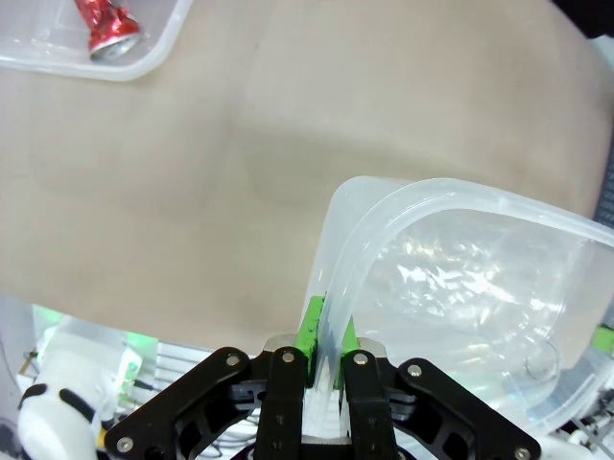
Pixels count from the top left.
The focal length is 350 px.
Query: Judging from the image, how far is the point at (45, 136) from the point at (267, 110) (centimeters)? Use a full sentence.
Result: The real-world distance between the point at (45, 136) and the point at (267, 110) is approximately 23.7 centimeters.
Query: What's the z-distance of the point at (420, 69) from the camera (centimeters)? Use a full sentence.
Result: The point at (420, 69) lies at roughly 33.6 centimeters from the camera.
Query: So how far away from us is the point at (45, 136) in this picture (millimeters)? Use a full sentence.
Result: In this image, the depth of the point at (45, 136) is roughly 278 millimeters.
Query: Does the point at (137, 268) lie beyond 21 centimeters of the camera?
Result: Yep.
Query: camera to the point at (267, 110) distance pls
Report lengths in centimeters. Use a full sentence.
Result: The point at (267, 110) is at a depth of 32.2 centimeters.
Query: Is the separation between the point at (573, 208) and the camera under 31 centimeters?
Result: Nope.
